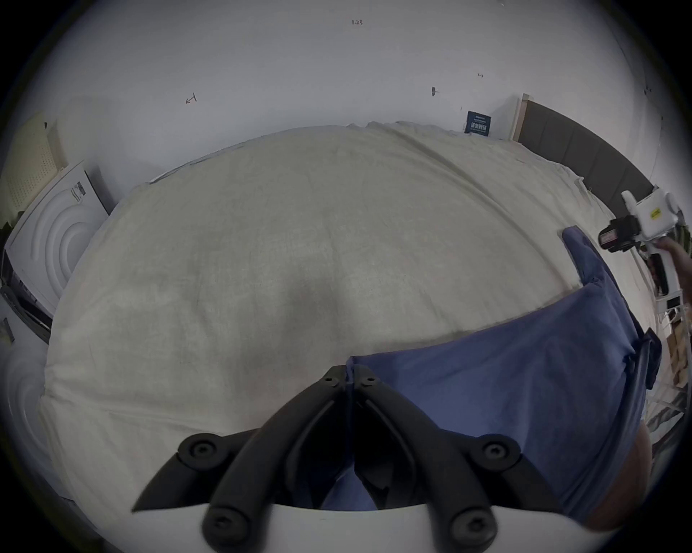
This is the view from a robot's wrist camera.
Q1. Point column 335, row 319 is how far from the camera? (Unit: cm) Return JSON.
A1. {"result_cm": 16.9}

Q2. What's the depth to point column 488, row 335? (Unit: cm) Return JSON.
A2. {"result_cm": 15.0}

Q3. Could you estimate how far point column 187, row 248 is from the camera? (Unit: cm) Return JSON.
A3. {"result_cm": 23.0}

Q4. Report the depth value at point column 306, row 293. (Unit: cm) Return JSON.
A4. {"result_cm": 18.5}

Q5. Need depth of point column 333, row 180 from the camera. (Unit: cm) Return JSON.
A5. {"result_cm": 31.5}

